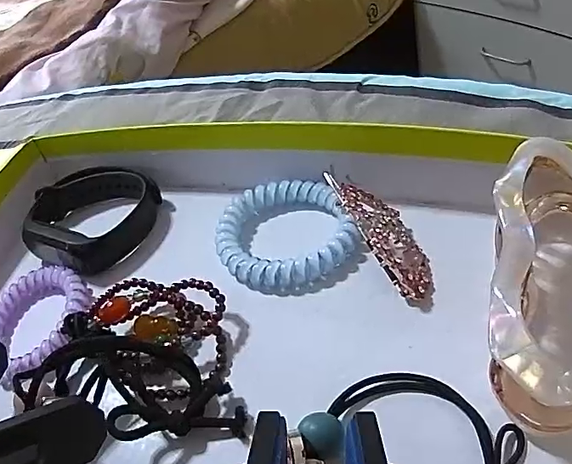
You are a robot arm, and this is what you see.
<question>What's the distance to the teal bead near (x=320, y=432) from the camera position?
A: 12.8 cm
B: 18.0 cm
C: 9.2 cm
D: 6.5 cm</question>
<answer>A: 12.8 cm</answer>
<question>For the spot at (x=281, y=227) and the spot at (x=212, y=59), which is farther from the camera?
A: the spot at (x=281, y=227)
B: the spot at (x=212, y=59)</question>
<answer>B: the spot at (x=212, y=59)</answer>
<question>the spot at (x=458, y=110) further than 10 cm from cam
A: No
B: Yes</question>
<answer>B: Yes</answer>
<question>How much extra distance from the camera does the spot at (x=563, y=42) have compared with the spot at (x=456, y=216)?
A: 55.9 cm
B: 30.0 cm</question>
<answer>A: 55.9 cm</answer>
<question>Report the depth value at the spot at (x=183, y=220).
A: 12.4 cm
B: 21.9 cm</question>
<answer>B: 21.9 cm</answer>
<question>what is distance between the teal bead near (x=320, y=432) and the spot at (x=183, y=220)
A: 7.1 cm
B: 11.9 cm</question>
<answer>B: 11.9 cm</answer>
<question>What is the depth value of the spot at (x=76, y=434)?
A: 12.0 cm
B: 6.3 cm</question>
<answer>A: 12.0 cm</answer>
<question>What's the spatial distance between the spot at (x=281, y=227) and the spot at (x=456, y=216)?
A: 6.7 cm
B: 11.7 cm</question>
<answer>A: 6.7 cm</answer>
